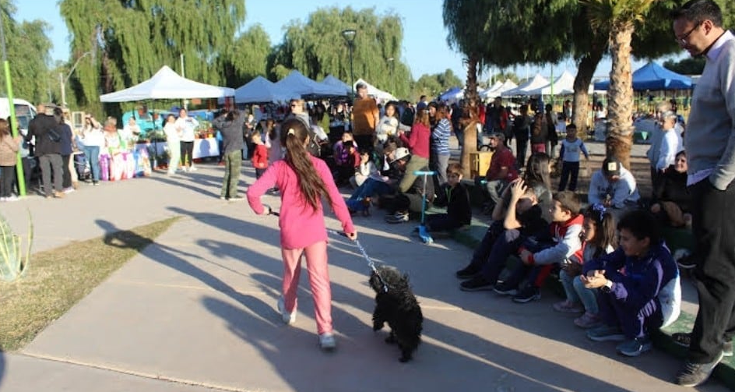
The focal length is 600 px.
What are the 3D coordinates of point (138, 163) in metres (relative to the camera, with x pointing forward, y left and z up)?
(16.87, 6.38, 0.91)

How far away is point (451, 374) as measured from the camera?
403 cm

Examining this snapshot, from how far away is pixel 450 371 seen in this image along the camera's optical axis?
407 cm

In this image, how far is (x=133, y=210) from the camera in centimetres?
1113

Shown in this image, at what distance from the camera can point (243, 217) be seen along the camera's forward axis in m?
10.1

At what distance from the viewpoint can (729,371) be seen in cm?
359

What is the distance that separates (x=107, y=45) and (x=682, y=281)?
107 ft

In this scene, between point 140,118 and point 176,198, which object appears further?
point 140,118

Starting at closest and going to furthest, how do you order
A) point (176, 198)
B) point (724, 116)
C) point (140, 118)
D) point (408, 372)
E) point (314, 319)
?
point (724, 116), point (408, 372), point (314, 319), point (176, 198), point (140, 118)

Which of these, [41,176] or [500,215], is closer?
[500,215]

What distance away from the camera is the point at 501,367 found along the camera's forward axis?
4.09 m

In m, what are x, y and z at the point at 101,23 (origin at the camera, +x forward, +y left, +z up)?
(31.73, 13.91, 9.00)

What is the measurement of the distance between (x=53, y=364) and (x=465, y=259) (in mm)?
4211

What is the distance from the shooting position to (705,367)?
3632mm

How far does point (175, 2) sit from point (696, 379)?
33.6 metres

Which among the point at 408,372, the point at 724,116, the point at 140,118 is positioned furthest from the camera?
the point at 140,118

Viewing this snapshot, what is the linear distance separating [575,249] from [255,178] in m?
11.1

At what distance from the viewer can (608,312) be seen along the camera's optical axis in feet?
14.5

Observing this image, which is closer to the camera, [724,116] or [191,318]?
[724,116]

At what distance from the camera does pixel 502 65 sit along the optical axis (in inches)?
875

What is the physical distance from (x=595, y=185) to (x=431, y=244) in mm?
2103

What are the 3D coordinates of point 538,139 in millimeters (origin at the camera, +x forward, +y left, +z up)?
(13964, -3956, 1315)

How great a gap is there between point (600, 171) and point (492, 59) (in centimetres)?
1450
